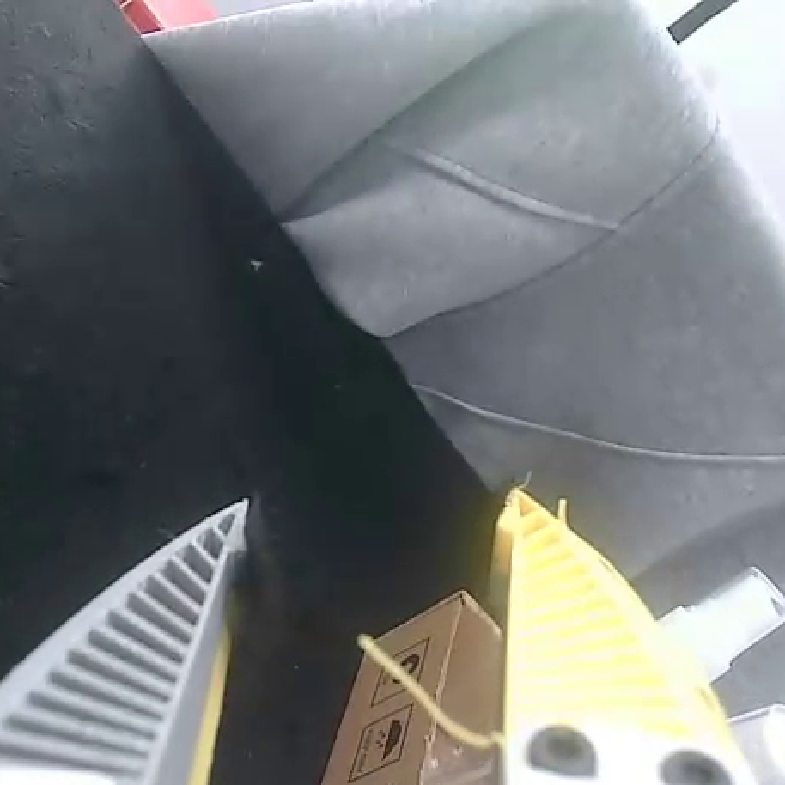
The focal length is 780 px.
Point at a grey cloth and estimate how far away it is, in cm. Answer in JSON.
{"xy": [507, 181], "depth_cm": 37.9}
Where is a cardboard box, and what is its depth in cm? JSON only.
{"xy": [395, 772], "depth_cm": 24.0}
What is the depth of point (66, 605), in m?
0.224
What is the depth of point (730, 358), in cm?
39.1
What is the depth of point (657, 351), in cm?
40.3
